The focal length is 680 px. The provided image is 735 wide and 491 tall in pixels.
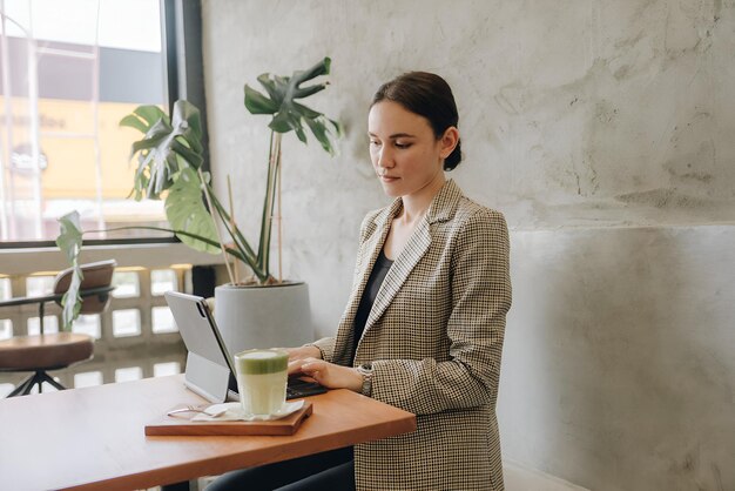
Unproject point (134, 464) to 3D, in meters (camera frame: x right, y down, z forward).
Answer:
(-0.31, 0.29, 0.90)

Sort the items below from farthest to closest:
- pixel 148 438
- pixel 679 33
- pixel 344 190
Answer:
pixel 344 190 > pixel 679 33 > pixel 148 438

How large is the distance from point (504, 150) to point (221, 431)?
1.17m

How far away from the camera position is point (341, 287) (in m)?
2.79

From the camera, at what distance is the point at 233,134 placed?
371 cm

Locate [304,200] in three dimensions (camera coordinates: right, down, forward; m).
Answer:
(-0.28, -0.20, 3.04)

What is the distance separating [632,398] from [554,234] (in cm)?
42

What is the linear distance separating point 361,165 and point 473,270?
138cm

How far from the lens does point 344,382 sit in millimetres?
1284

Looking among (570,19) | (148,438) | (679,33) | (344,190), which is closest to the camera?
(148,438)

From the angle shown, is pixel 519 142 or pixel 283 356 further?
pixel 519 142

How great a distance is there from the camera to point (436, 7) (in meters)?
2.16

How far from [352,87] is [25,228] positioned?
218 centimetres

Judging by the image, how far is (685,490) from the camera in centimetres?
138

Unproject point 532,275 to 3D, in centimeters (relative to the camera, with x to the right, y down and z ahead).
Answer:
(41, 8, 172)

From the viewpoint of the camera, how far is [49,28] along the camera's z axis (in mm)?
3838

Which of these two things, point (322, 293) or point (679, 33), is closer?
point (679, 33)

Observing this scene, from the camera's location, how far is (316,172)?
2.94m

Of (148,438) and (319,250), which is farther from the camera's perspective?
(319,250)

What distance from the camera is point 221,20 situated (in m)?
3.74

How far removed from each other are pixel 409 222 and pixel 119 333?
2.78 m

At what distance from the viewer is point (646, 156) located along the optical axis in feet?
4.82

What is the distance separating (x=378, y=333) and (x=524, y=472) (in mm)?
652
